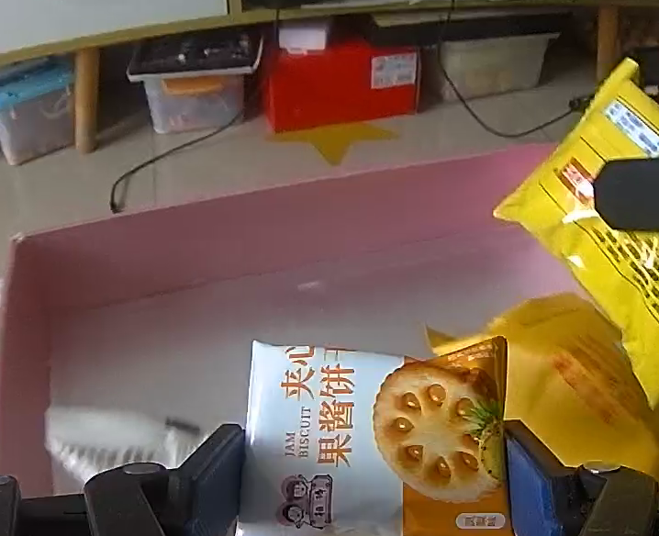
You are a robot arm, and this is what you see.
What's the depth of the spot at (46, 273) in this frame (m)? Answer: The depth is 0.261 metres.
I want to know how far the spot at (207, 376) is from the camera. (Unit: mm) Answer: The spot at (207, 376) sits about 261 millimetres away.
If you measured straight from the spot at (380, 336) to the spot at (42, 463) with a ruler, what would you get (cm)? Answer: About 14.0 centimetres apart.
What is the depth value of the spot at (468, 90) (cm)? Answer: About 104.8 centimetres.
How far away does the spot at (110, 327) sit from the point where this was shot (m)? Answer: The spot at (110, 327) sits about 0.275 metres away.
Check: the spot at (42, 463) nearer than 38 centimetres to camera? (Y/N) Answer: Y
